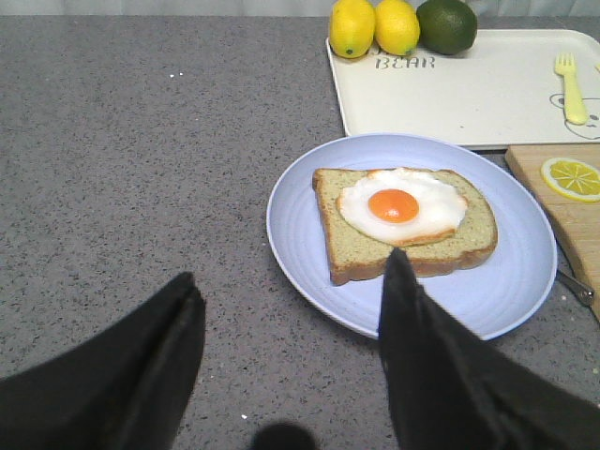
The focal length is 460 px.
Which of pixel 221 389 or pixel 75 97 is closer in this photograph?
pixel 221 389

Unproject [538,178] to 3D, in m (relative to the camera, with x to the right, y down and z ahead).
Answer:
(0.219, -0.024, 0.427)

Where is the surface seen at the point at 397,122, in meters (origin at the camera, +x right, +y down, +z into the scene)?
(0.108, -0.092, 0.515)

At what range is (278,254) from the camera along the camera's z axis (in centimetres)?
34.1

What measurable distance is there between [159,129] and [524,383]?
481mm

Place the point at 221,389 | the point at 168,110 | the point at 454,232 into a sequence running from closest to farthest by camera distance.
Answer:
1. the point at 221,389
2. the point at 454,232
3. the point at 168,110

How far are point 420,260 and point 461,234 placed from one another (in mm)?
45

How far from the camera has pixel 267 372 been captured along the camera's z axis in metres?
0.308

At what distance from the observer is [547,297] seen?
356mm

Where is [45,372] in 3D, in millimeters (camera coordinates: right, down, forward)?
(-39, 26, 71)

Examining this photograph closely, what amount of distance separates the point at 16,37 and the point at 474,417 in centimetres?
77.0

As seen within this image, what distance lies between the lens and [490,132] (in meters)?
0.503

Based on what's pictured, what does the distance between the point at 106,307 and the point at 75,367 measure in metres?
0.294

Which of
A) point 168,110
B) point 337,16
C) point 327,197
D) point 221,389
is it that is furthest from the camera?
point 337,16

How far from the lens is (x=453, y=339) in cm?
8.6

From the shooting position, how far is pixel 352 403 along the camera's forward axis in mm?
294

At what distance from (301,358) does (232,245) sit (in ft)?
0.381

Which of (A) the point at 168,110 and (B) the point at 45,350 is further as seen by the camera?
(A) the point at 168,110

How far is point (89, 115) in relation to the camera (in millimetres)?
518

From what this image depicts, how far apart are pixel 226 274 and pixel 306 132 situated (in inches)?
8.00

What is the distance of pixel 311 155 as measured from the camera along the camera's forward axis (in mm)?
426

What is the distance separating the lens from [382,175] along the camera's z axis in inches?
15.85

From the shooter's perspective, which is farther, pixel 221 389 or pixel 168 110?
pixel 168 110
